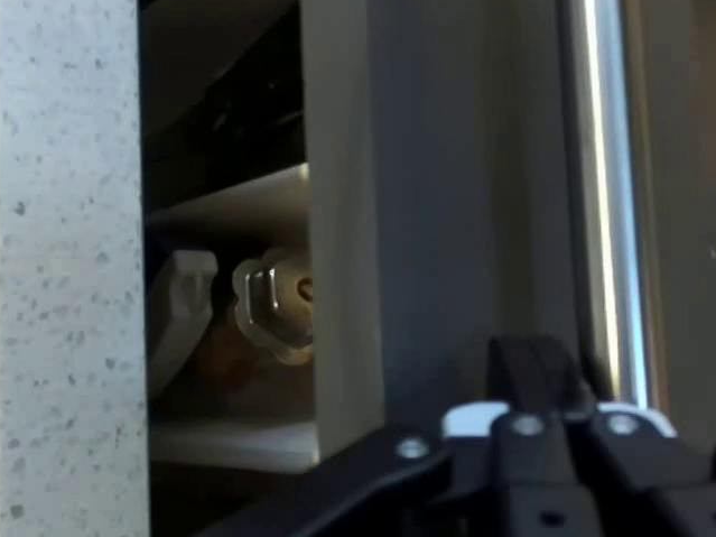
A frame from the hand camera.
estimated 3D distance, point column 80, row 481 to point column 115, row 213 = 6 cm
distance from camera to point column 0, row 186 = 19 cm
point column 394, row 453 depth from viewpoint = 12 cm
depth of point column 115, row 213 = 20 cm
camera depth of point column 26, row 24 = 19 cm
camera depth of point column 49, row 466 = 18 cm
